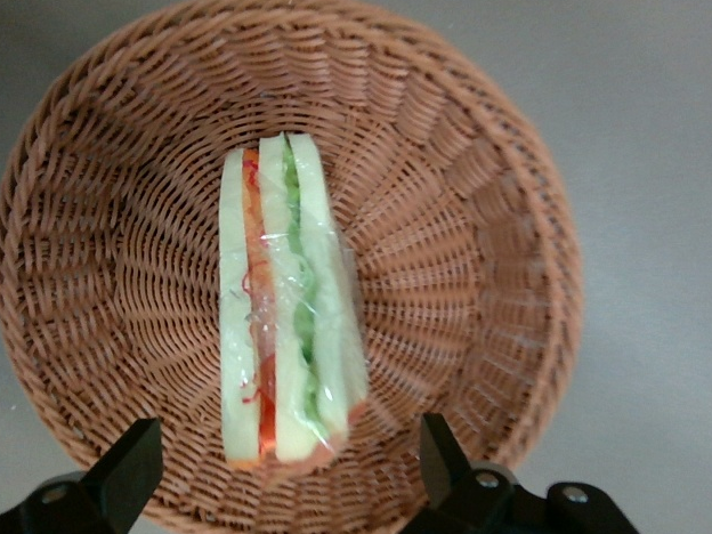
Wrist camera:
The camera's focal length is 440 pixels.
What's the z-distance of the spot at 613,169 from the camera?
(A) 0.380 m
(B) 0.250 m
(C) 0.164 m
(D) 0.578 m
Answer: (B)
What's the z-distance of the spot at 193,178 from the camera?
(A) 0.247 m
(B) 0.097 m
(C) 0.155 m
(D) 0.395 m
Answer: (A)
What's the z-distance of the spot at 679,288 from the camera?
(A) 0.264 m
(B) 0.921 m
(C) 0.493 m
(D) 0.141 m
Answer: (A)
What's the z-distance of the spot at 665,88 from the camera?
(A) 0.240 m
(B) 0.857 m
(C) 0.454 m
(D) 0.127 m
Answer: (A)
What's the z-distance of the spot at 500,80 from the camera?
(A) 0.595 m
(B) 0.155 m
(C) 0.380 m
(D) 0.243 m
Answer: (D)
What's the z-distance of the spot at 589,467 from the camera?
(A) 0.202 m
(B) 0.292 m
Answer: (B)
